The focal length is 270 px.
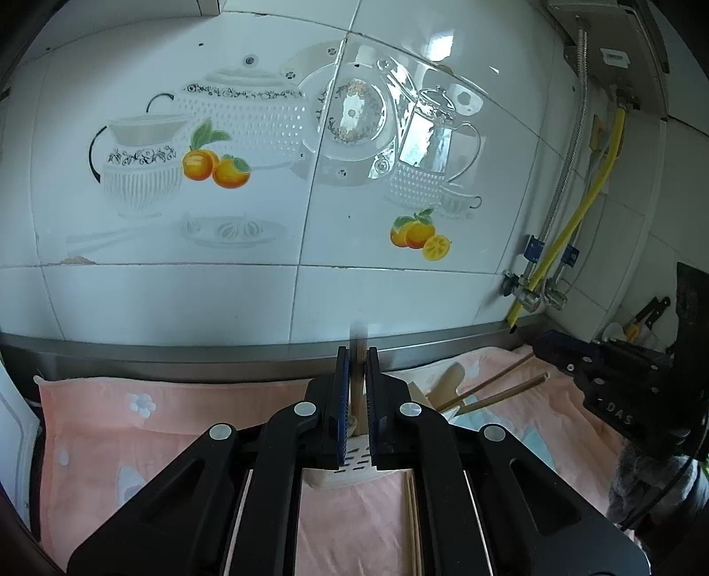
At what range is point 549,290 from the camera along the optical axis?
1.562 ft

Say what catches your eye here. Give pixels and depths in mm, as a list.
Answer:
- pale wooden handle [450, 379]: 327 mm

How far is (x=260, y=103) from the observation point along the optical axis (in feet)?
0.613

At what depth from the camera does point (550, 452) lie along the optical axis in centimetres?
34.0

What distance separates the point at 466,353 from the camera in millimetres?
461

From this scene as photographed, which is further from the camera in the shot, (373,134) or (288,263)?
(288,263)

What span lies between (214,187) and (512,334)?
0.589 m

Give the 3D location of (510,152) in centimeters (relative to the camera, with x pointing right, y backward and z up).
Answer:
(21.7, -31.0, 19.0)

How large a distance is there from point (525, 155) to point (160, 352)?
0.567 m

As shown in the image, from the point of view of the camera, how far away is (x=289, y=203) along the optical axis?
0.247m

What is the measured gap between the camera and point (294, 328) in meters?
0.325

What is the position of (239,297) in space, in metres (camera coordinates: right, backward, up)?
(-0.126, -0.275, -0.011)

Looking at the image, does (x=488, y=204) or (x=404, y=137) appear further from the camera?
(x=488, y=204)

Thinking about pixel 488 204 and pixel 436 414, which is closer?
pixel 436 414

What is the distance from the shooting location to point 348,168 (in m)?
0.250

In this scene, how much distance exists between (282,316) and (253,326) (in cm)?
3.6

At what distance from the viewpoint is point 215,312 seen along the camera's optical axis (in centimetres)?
27.2

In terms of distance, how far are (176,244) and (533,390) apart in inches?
26.77
